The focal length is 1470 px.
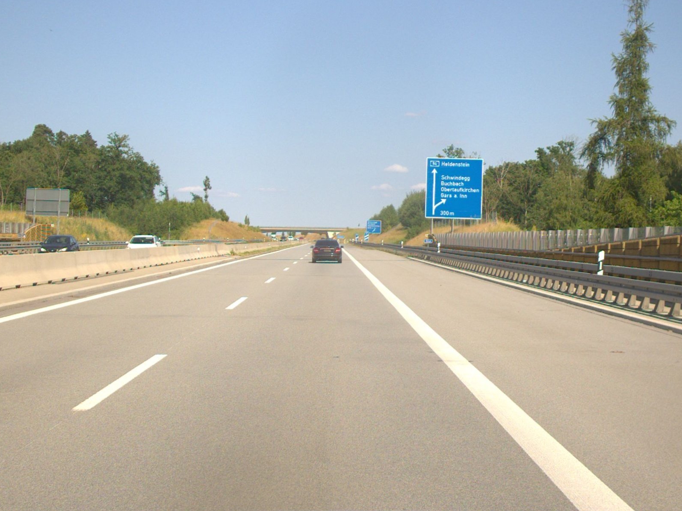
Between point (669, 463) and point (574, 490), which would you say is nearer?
point (574, 490)

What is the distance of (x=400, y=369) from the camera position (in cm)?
1661

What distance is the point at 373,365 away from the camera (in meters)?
17.0

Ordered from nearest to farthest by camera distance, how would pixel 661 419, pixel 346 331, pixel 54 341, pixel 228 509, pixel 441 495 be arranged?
pixel 228 509 → pixel 441 495 → pixel 661 419 → pixel 54 341 → pixel 346 331

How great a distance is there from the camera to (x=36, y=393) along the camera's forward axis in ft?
44.9

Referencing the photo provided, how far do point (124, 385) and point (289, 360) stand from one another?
3334 millimetres

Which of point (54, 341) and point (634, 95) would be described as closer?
point (54, 341)

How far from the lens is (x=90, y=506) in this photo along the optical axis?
8.07 meters

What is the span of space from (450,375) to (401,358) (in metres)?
2.28

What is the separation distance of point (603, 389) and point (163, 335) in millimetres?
8702

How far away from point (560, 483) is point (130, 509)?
2687 mm

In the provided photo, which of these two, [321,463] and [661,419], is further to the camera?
[661,419]

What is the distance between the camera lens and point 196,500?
836cm

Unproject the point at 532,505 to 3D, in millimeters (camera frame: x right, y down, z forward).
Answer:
(1076, 1397, 8247)

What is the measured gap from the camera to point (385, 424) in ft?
38.5

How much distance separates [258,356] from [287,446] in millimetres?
7859

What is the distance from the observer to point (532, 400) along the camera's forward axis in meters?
13.6

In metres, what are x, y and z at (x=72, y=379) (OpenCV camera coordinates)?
(-2.77, 1.27, 15.10)

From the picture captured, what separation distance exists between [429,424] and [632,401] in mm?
2689

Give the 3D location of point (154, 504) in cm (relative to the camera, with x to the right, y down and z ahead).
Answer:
(-105, 138, 820)

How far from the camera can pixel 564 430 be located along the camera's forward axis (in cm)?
1139

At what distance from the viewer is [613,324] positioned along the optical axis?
25.2 m

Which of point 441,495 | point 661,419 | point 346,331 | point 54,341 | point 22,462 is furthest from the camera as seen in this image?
point 346,331
